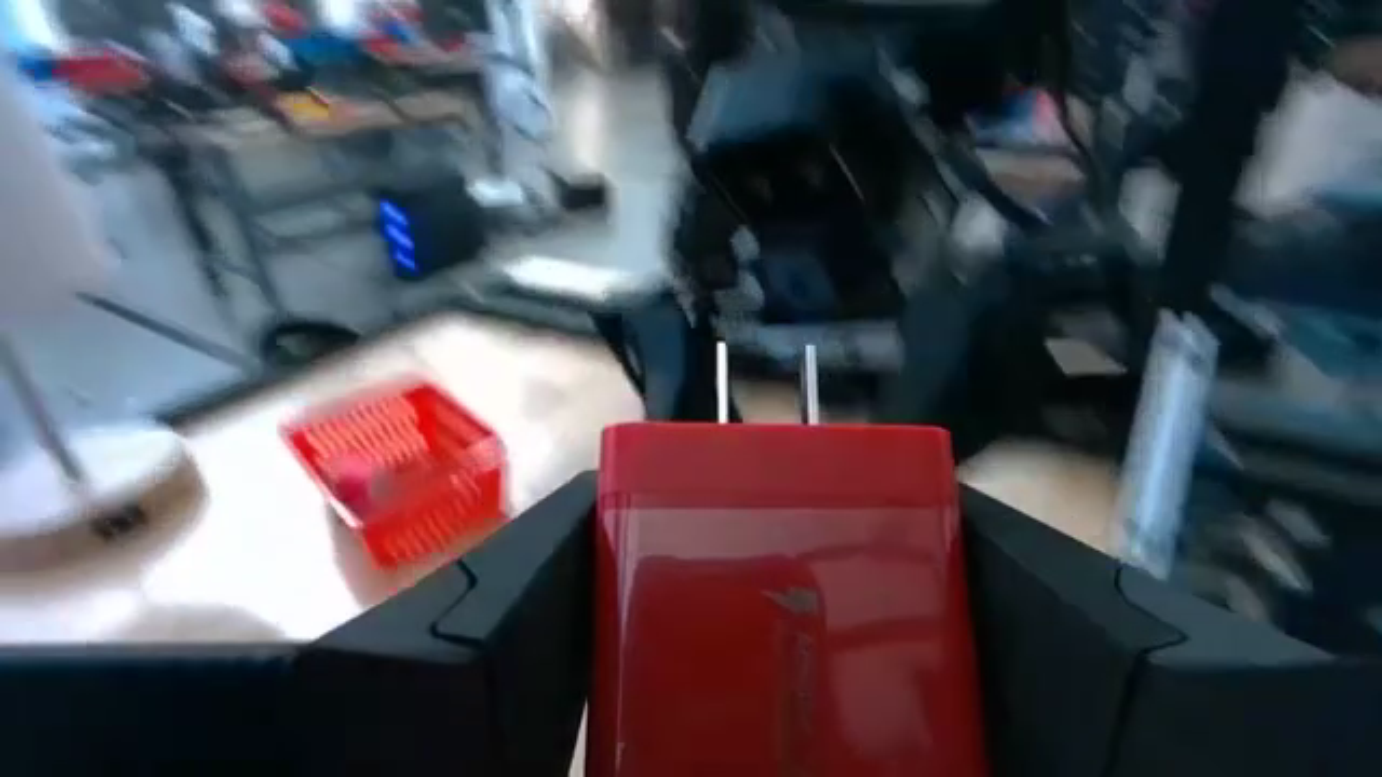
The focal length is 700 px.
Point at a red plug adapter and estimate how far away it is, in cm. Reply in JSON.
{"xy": [776, 583], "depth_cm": 8.0}
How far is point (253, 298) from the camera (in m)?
3.290
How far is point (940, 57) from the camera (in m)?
0.227
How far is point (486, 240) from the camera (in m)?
3.710
